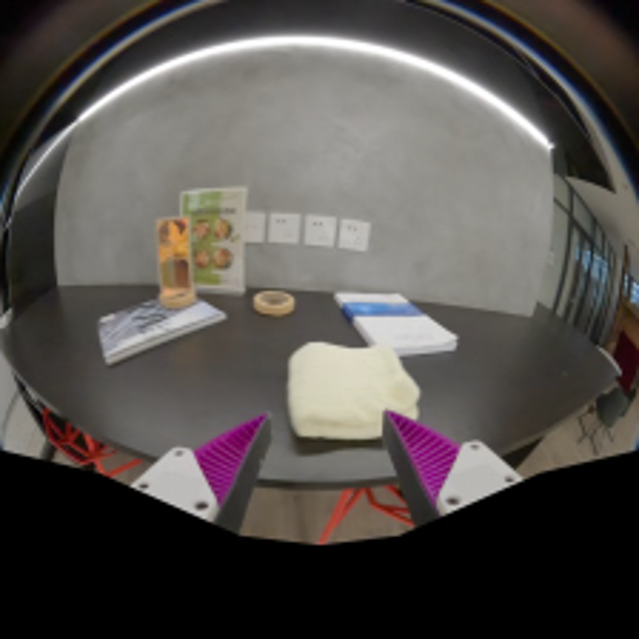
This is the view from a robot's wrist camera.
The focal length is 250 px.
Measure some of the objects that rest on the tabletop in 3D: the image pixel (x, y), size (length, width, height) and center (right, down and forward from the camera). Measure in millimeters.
cream folded towel: [332, 392], [174, 167, 43], [41, 101, 351] mm

